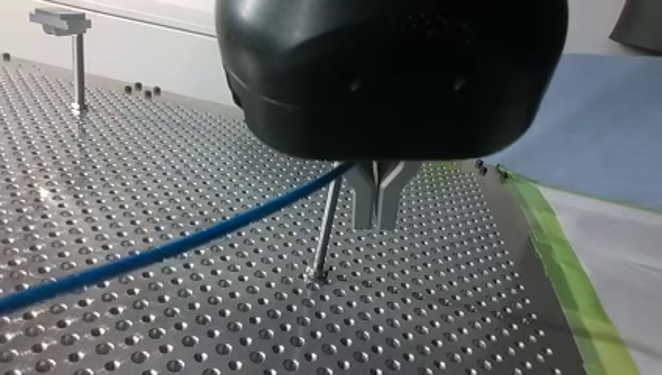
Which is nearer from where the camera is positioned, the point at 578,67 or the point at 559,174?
the point at 559,174

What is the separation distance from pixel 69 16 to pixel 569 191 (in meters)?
0.68

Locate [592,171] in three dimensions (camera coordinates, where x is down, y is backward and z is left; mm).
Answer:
(-56, -853, -458)

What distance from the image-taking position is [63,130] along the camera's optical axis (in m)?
0.52

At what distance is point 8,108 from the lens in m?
0.54

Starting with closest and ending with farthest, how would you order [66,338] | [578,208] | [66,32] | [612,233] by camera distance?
[66,338], [66,32], [612,233], [578,208]

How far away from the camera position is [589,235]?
549 millimetres

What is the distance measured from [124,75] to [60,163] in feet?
2.75

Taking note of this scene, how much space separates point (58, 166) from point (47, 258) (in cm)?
15.3

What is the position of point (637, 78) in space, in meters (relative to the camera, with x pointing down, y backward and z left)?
(-0.260, -1.004, -0.636)

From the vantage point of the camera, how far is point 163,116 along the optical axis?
2.044ft

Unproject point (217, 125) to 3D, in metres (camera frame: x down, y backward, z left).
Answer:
(-0.102, -0.633, 0.158)

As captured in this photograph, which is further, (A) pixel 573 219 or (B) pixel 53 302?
(A) pixel 573 219

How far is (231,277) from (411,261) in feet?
0.51

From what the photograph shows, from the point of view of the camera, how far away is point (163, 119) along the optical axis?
611mm

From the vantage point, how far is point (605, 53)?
47.90 inches

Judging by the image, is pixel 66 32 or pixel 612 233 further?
pixel 612 233

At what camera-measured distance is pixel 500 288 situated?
15.65 inches

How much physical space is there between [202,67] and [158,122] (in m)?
0.62

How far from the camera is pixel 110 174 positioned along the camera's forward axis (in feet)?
1.46

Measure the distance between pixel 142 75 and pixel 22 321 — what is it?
3.422 feet

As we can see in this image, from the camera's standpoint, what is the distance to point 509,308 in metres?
0.37

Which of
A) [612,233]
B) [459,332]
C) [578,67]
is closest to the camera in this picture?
[459,332]
